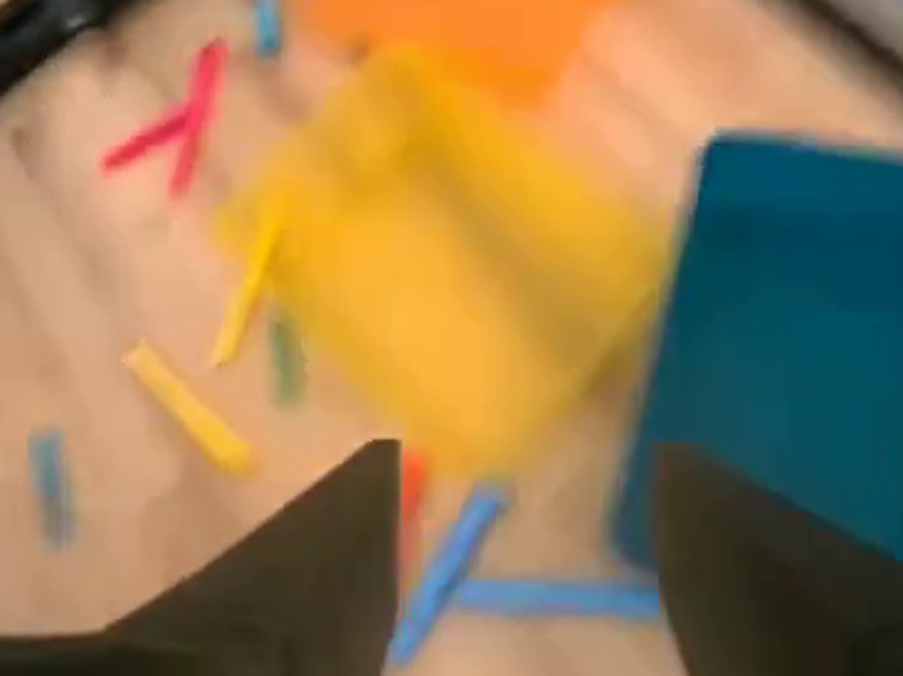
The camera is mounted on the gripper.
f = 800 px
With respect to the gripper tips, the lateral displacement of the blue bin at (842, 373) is 21.6 cm to the right.
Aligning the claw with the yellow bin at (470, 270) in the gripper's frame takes 0.2 cm to the left and 9.3 cm down.
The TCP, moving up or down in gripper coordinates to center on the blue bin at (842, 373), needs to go 12.9 cm down.
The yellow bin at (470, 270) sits 44.1 cm from the gripper's fingertips.
